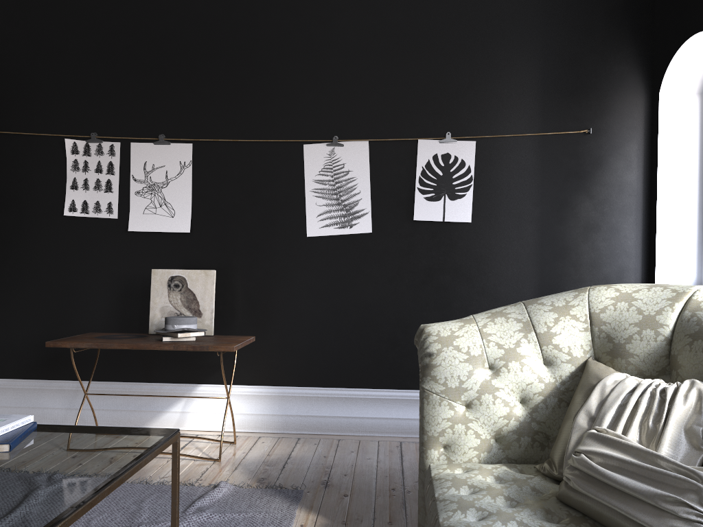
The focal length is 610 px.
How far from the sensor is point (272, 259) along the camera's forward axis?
4.36m

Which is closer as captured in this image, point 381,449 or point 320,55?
point 381,449

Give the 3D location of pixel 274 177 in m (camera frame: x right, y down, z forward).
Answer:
(-0.55, -0.70, 4.36)

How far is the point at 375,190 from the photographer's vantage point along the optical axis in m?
4.31

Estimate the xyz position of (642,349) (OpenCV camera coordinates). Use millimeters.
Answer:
(1074, 273, 2248)

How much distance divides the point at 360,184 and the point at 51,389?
8.88 feet

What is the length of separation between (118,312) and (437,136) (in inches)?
103

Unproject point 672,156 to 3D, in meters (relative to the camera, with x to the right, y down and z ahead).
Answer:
(2.16, -0.80, 4.10)

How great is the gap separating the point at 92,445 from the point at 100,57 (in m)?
3.35

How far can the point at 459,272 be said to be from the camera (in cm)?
428

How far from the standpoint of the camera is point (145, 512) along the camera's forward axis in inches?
113

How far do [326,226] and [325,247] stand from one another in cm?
15

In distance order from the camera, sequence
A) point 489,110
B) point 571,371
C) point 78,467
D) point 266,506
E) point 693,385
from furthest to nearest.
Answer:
point 489,110, point 266,506, point 571,371, point 693,385, point 78,467

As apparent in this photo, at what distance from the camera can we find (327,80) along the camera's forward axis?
433 centimetres

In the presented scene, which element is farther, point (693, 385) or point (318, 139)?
point (318, 139)

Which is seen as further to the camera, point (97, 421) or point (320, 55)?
point (320, 55)

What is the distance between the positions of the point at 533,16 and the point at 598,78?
24.7 inches

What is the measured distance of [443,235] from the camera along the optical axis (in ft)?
14.1

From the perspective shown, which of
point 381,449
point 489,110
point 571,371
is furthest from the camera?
point 489,110

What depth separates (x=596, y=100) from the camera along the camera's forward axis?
4214 millimetres

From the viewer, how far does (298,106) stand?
14.2 ft

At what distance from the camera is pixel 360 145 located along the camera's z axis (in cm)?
432

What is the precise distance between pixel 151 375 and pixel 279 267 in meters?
1.23
